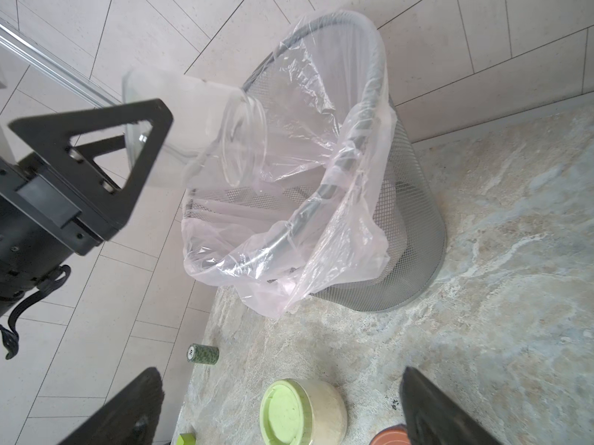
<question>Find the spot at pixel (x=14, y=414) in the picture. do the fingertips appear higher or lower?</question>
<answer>Higher.</answer>
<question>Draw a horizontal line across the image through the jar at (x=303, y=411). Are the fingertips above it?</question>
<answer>Yes.</answer>
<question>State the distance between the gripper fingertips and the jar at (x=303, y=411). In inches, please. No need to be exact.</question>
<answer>10 inches.</answer>
